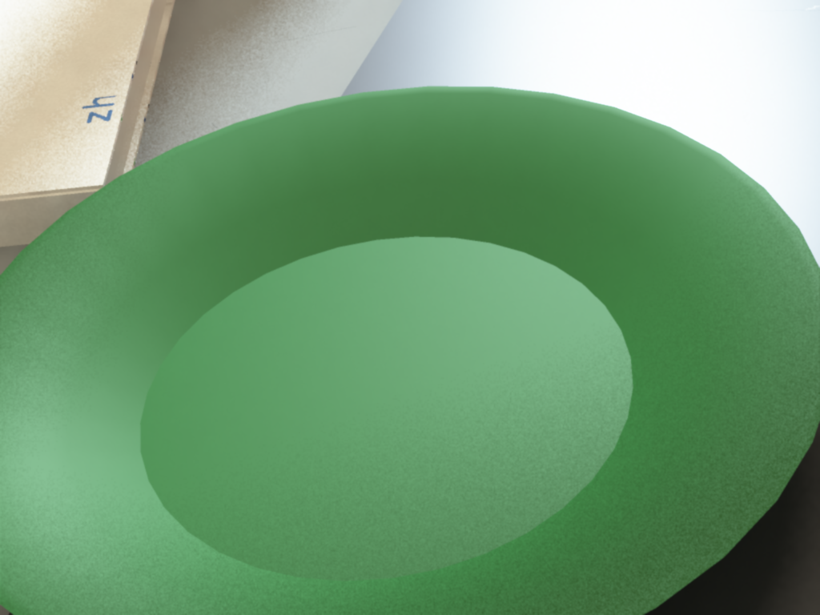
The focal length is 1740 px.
Relative to the camera, the plate seen at column 403, row 367 sits at a depth of 36.0 cm.
The spot at column 165, row 487 appears at a camera distance of 34.2 cm.
When the spot at column 44, row 279 and the spot at column 703, row 27 are compared by distance to the camera, the closer is the spot at column 44, row 279.
Comparing the spot at column 800, row 152 and the spot at column 767, row 521, the more distant object is the spot at column 800, row 152.
The spot at column 430, row 424 sits 34.5 cm from the camera.
The spot at column 703, row 27 lies at a distance from the plate seen at column 403, row 367 of about 14.7 cm.
